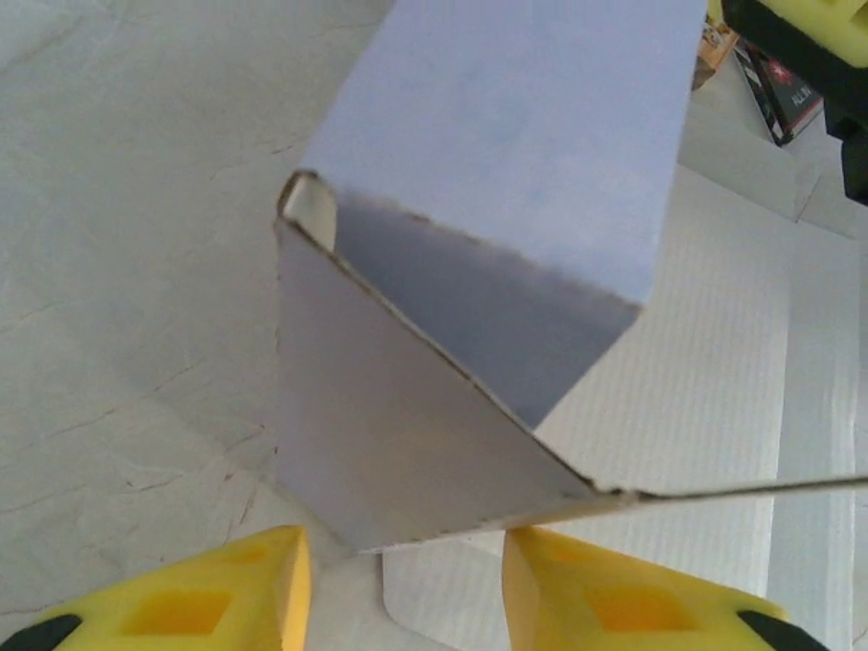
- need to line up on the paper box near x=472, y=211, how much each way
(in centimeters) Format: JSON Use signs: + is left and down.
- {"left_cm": -0.5, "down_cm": -6.2}
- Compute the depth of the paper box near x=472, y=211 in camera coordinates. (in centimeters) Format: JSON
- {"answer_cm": 4.5}
